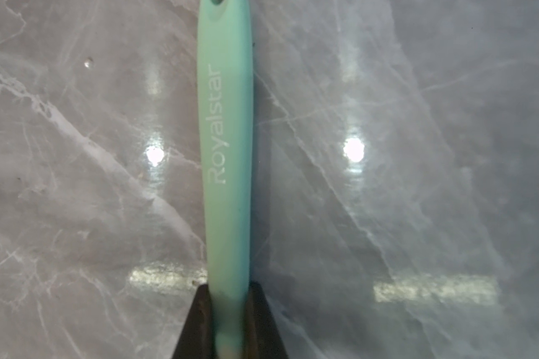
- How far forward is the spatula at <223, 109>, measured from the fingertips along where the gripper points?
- 1.8 cm or so.
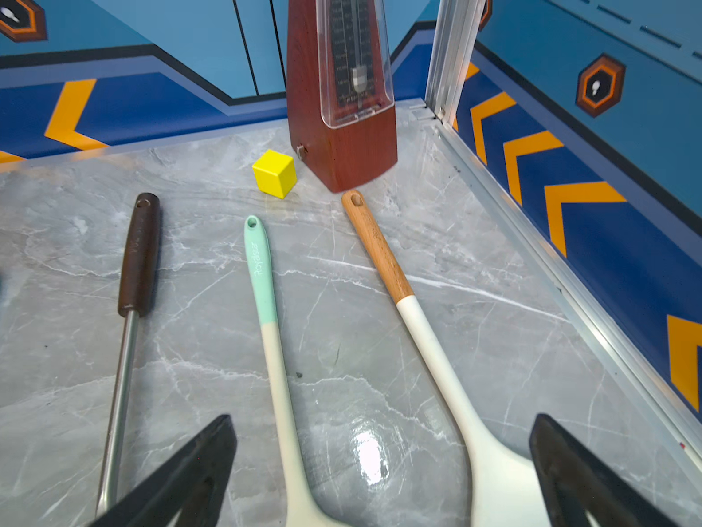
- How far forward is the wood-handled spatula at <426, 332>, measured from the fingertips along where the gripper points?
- 11.6 cm or so.
